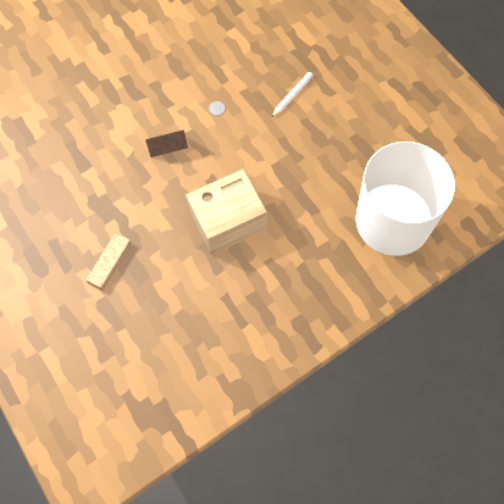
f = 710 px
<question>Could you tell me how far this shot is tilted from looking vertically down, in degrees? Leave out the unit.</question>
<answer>21</answer>
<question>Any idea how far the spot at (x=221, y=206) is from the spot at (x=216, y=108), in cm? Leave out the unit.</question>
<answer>20.0</answer>
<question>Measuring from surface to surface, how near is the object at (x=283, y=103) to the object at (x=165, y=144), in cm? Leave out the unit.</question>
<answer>13.2</answer>
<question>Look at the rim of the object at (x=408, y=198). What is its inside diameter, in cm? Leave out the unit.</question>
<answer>11.1</answer>
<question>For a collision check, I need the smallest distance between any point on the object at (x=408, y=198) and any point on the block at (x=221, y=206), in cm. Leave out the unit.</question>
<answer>12.3</answer>
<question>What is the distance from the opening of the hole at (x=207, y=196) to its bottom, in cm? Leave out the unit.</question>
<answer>1.2</answer>
